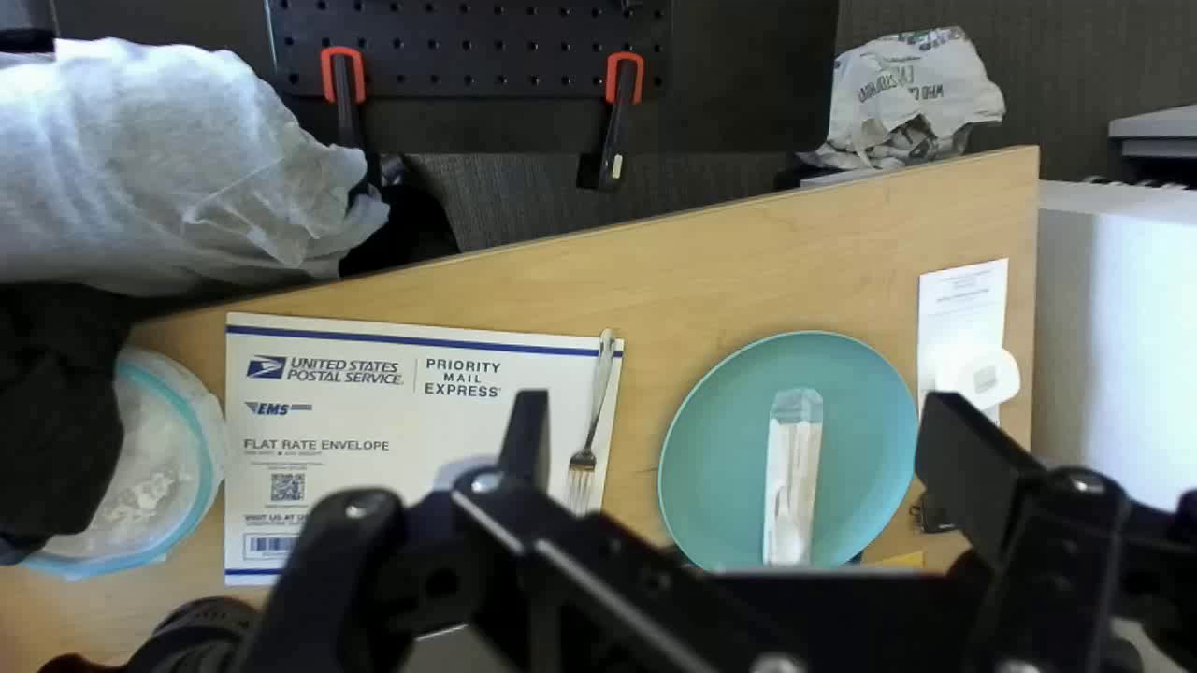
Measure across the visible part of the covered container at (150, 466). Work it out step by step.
Actual size: about 16.3 cm
Edges: (97, 575), (192, 374)
Apparent size = sqrt((192 - 97)^2 + (575 - 374)^2) = 222 px
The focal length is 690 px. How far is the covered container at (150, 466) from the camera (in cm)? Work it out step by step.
Depth = focal length * actual size / apparent size = 690 * 16.3 / 222 = 50.7 cm
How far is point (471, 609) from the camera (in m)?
0.116
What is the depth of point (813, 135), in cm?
61.4
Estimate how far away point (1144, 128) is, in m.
1.540
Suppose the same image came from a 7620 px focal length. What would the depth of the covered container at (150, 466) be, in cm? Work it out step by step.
Depth = focal length * actual size / apparent size = 7620 * 16.3 / 222 = 559.5 cm
